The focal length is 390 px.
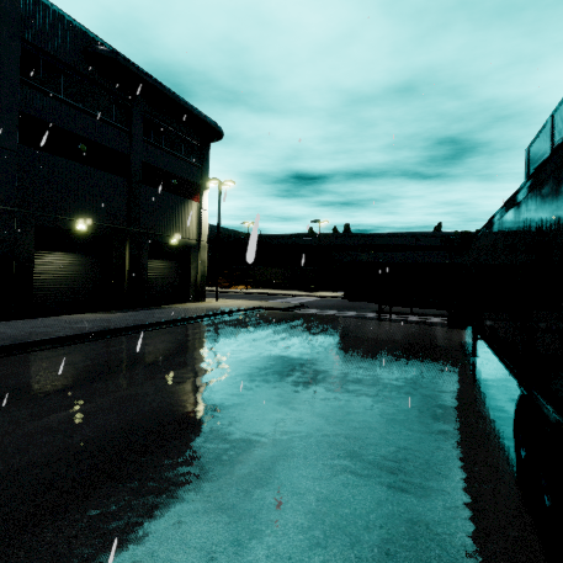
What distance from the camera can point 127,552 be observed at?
3.67m

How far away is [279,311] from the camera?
28.9 metres

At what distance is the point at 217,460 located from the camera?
5.56 meters

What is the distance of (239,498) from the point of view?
464 centimetres

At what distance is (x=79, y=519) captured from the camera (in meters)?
4.12

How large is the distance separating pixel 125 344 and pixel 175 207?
53.4 ft

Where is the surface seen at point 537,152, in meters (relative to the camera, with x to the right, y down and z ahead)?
(21.98, -11.12, 34.39)

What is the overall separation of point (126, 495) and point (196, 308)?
2158 cm

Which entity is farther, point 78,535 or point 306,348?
point 306,348

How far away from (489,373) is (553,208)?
8452mm

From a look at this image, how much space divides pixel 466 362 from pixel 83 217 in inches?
757

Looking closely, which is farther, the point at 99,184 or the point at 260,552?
the point at 99,184

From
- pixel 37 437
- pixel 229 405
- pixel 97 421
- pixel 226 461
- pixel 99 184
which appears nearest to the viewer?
pixel 226 461

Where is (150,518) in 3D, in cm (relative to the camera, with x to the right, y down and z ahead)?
(-140, 252, 420)

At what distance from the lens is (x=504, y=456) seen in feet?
19.9

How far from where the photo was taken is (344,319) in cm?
2451

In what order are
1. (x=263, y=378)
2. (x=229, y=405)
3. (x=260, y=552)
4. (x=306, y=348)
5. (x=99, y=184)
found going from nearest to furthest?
(x=260, y=552)
(x=229, y=405)
(x=263, y=378)
(x=306, y=348)
(x=99, y=184)

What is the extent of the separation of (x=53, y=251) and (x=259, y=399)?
1619cm

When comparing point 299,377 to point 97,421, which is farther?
point 299,377

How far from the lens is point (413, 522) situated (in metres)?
4.33

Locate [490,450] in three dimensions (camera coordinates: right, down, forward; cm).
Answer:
(325, 263, 627)

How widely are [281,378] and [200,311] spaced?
1507 centimetres

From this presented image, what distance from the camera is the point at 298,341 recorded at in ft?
51.6
